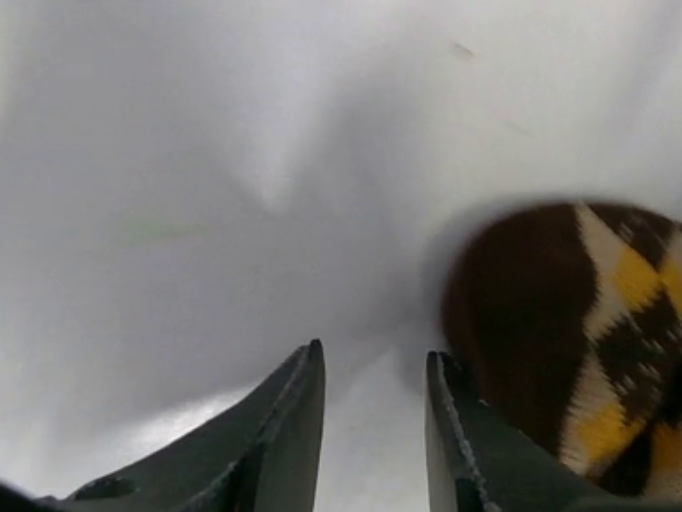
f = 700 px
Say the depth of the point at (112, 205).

130 millimeters.

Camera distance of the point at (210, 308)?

142 millimeters.

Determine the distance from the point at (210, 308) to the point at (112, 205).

28 millimeters.

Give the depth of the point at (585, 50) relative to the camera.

156 millimeters.

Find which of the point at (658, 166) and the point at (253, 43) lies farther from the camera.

The point at (658, 166).

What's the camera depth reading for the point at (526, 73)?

152 millimeters.

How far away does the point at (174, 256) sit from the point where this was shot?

136 millimeters.

